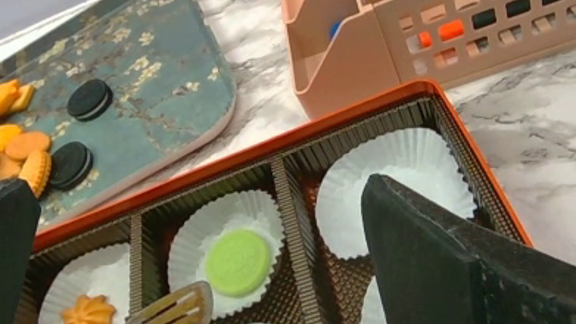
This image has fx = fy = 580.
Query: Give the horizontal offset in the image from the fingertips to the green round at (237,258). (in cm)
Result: About 2.1 cm to the right.
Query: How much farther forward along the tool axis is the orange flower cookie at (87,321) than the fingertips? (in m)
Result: I'd say 0.065 m.
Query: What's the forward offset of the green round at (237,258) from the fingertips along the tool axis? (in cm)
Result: Roughly 9.0 cm ahead of the tips.
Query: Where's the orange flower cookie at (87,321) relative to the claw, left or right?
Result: Confirmed: left.
